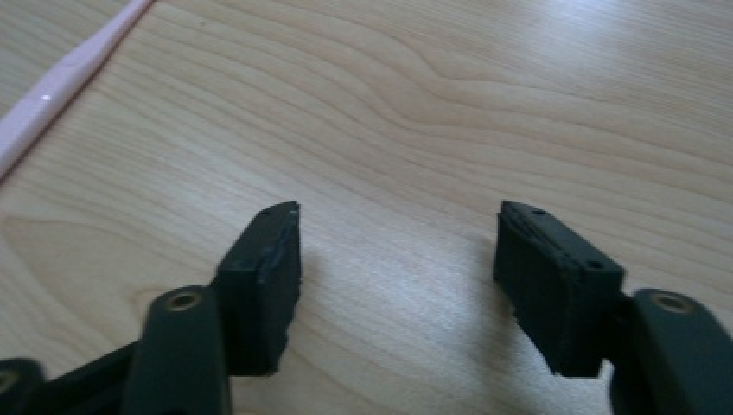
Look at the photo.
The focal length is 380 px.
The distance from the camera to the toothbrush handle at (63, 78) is 15 cm.
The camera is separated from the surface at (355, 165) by 13 cm.
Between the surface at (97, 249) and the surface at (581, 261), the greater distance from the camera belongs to the surface at (97, 249).
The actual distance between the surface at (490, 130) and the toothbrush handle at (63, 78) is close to 17 cm.
